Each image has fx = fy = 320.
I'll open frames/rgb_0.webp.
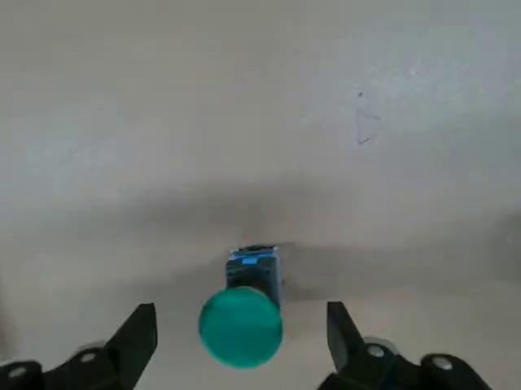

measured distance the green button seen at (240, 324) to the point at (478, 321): 16.2 cm
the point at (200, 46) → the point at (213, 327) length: 16.5 cm
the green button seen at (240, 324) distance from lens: 13.9 cm
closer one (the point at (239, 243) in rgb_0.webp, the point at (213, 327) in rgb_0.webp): the point at (213, 327) in rgb_0.webp
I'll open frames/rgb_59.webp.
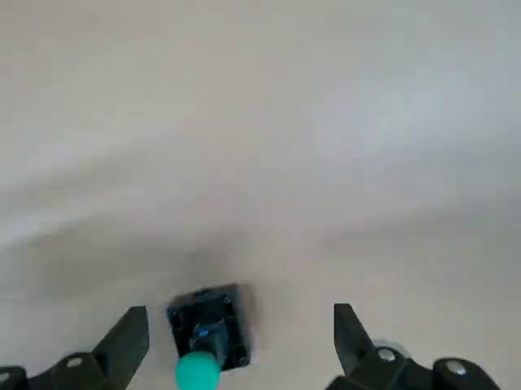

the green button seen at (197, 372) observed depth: 27.5 cm
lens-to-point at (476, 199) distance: 32.6 cm
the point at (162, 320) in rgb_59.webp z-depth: 35.2 cm
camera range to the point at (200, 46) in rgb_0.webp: 19.8 cm
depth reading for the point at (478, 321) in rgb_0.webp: 20.1 cm
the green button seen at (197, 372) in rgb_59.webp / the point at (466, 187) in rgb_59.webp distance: 32.0 cm
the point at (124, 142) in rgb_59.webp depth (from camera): 34.8 cm
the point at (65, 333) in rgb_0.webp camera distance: 23.8 cm
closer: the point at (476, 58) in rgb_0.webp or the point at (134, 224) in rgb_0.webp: the point at (476, 58) in rgb_0.webp
